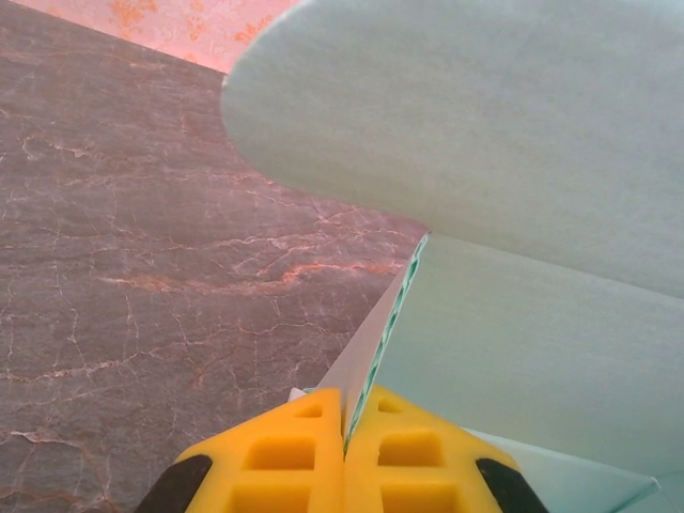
Question: Given 0.08 m, is the point at [478, 113] nearer the camera than that? (yes/no)
Answer: yes

Question: What depth would a depth sensor at the camera report for the point at [73, 307]? Answer in m. Tell me briefly.
Answer: It's roughly 0.192 m from the lens.

Question: What is the distance between the camera and the point at [30, 73]? Answer in m. Tell me briefly.
Answer: 0.327 m.

Question: Let me know the depth of the point at [391, 429]. Answer in m. Tell me briefly.
Answer: The point at [391, 429] sits about 0.072 m away.

Question: Which is nearest the camera out of the point at [18, 280] and the point at [31, 95]? Tell me briefly.
Answer: The closer one is the point at [18, 280].

Question: What's the depth to the point at [305, 235]? Answer in m. Tell me briefly.
Answer: That's 0.284 m.

